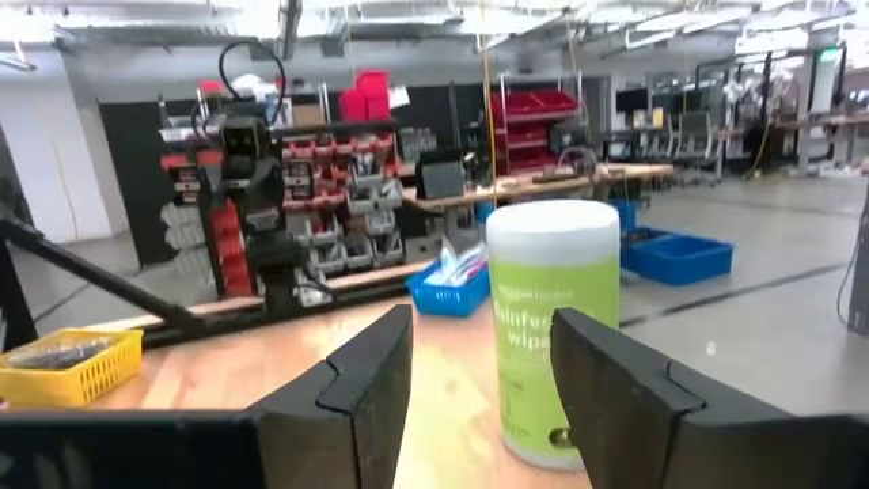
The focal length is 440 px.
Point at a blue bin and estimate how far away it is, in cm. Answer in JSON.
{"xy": [676, 258], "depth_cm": 283.0}
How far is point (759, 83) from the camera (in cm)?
517.0
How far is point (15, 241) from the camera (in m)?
0.583
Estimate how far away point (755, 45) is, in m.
5.087
